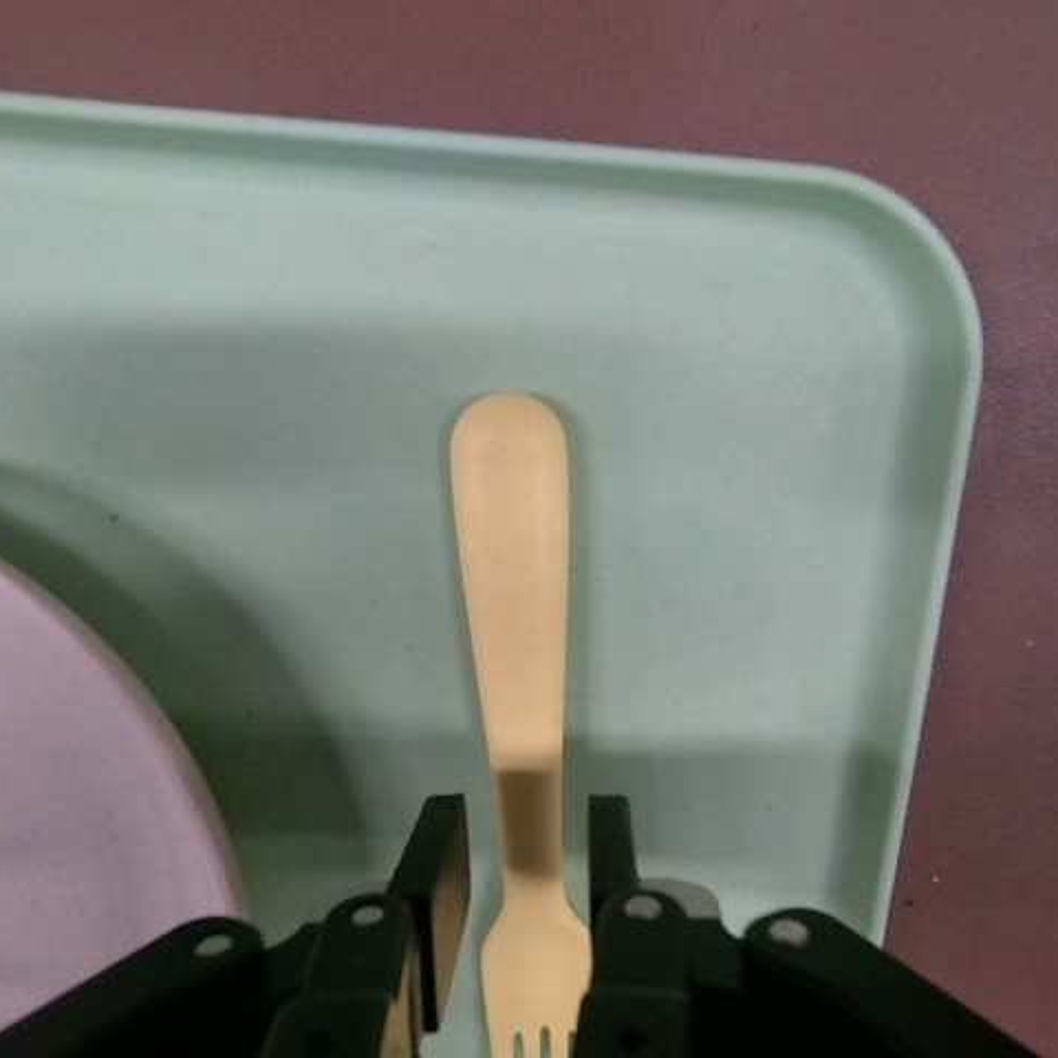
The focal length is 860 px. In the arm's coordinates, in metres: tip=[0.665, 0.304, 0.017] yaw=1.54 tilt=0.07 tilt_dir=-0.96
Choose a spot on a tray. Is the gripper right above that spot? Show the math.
Tray: at (184, 347)
Spot straight below the gripper: (529, 832)
Gap right in the picture ~ -0.065 m
Gap up in the picture ~ 0.095 m
Picture right, in the arm's axes = (cos(yaw), sin(yaw)) = (cos(1.54), sin(1.54)) = (0.031, 1.000)
Picture up, in the arm's axes = (-sin(yaw), cos(yaw)) = (-1.000, 0.031)
Move = gap right * picture right + gap up * picture up = -0.065 * (0.031, 1.000) + 0.095 * (-1.000, 0.031) = (-0.097, -0.062) m
Target = tip + move = (0.665, 0.304) + (-0.097, -0.062) = (0.568, 0.242) m
Length of the move = sqrt((-0.097)**2 + (-0.062)**2) = 0.115 m
Lined up (within 0.02 m)? 0.115 >= 0.02, so no
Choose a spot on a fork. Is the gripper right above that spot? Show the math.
Fork: at (505, 441)
Spot straight below the gripper: (529, 832)
Gap right in the picture ~ -0.002 m
Gap up in the picture ~ 0.077 m
Picture right, in the arm's axes = (cos(yaw), sin(yaw)) = (cos(1.54), sin(1.54)) = (0.031, 1.000)
Picture up, in the arm's axes = (-sin(yaw), cos(yaw)) = (-1.000, 0.031)
Move = gap right * picture right + gap up * picture up = -0.002 * (0.031, 1.000) + 0.077 * (-1.000, 0.031) = (-0.077, 0.000) m
Target = tip + move = (0.665, 0.304) + (-0.077, 0.000) = (0.588, 0.304) m
Length of the move = sqrt((-0.077)**2 + 0.000**2) = 0.077 m
Lined up (within 0.02 m)? 0.077 >= 0.02, so no
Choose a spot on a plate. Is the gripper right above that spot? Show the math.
Plate: at (45, 832)
Spot straight below the gripper: (529, 832)
Gap right in the picture ~ -0.104 m
Gap up in the picture ~ -0.004 m
Picture right, in the arm's axes = (cos(yaw), sin(yaw)) = (cos(1.54), sin(1.54)) = (0.031, 1.000)
Picture up, in the arm's axes = (-sin(yaw), cos(yaw)) = (-1.000, 0.031)
Move = gap right * picture right + gap up * picture up = -0.104 * (0.031, 1.000) + (-0.004) * (-1.000, 0.031) = (0.001, -0.104) m
Target = tip + move = (0.665, 0.304) + (0.001, -0.104) = (0.666, 0.200) m
Length of the move = sqrt(0.001**2 + (-0.104)**2) = 0.104 m
Lined up (within 0.02 m)? 0.104 >= 0.02, so no
